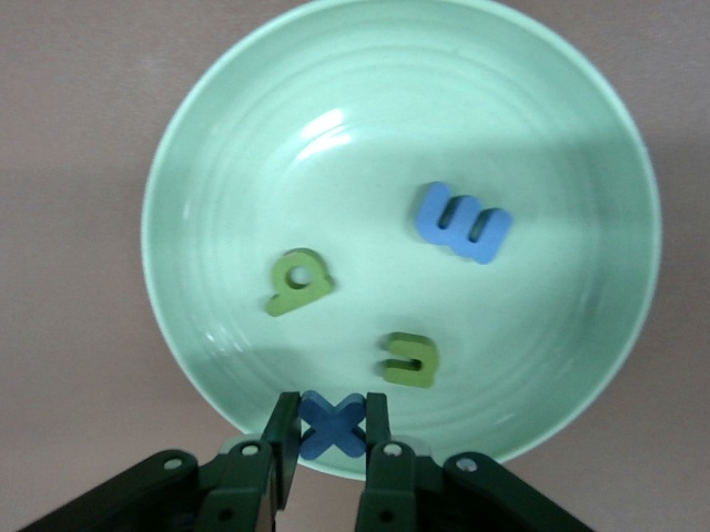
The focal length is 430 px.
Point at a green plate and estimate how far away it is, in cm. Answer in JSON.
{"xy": [201, 165], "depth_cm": 17.4}
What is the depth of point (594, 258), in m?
0.18
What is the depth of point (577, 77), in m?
0.14
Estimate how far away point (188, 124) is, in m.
0.16
